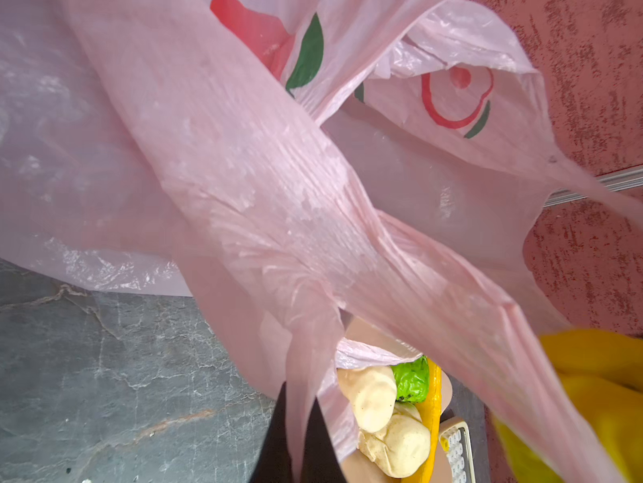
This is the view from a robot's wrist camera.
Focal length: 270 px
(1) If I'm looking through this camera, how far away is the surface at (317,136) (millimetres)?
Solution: 83 mm.
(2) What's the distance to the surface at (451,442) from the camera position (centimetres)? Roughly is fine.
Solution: 46 cm.
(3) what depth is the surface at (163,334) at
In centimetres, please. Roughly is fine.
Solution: 20 cm.
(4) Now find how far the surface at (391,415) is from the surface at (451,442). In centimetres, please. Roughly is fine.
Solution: 27 cm.
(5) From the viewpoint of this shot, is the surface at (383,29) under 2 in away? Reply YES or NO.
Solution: NO.
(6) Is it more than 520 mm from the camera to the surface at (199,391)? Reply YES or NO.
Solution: NO.
